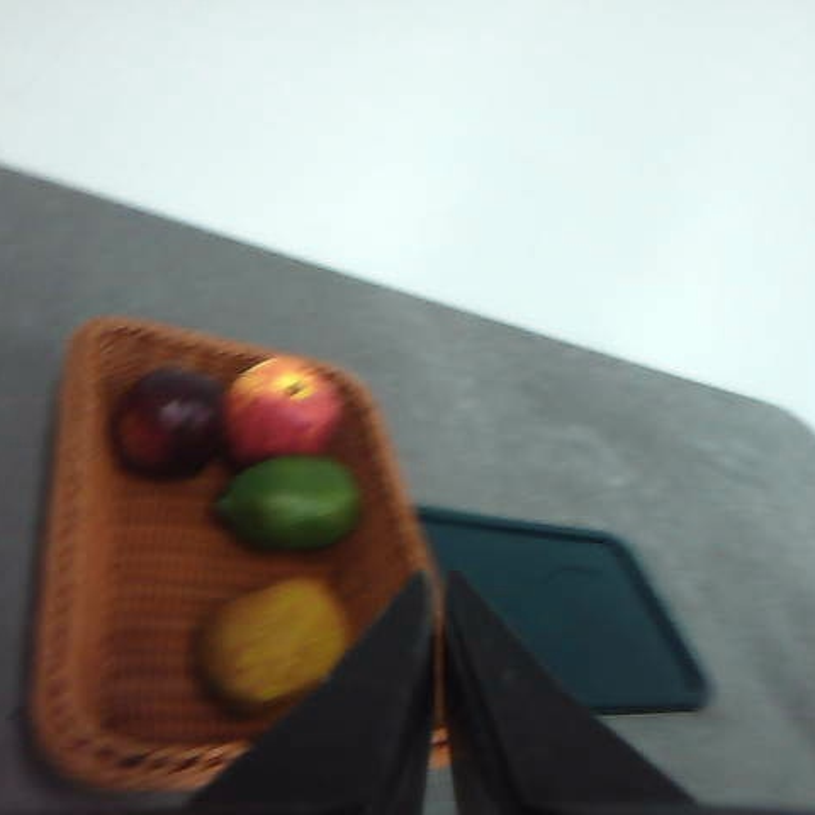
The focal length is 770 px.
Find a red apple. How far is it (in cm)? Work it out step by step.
Location: (286, 410)
Opposite edges: (225, 416), (341, 399)
Size in the image = sqrt((341 - 225)^2 + (416 - 399)^2) = 117 px
Physical size: about 7.3 cm
Depth = focal length * physical size / size in the image = 770 * 7.3 / 117 = 48.0 cm
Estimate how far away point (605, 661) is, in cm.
53.9
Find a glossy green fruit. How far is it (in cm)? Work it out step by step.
Location: (292, 503)
Opposite edges: (216, 504), (360, 504)
Size in the image = 360 - 216 = 144 px
Physical size: about 8.3 cm
Depth = focal length * physical size / size in the image = 770 * 8.3 / 144 = 44.4 cm
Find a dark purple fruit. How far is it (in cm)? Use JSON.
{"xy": [167, 423], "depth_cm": 43.3}
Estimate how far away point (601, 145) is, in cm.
83.0
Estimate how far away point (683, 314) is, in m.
1.03
